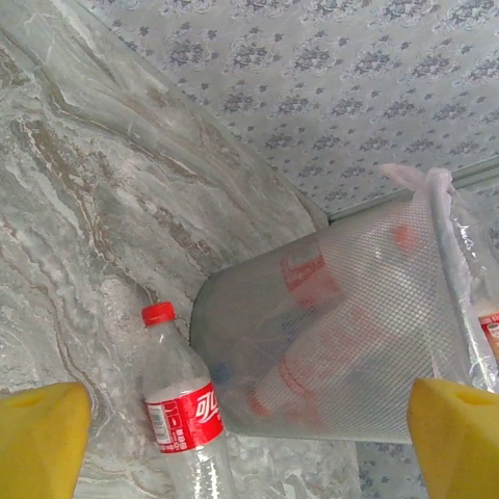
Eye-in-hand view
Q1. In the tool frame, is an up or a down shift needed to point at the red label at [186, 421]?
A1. down

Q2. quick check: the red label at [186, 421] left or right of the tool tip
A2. left

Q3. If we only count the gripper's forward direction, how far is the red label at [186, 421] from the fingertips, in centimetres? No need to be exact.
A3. approximately 18 centimetres

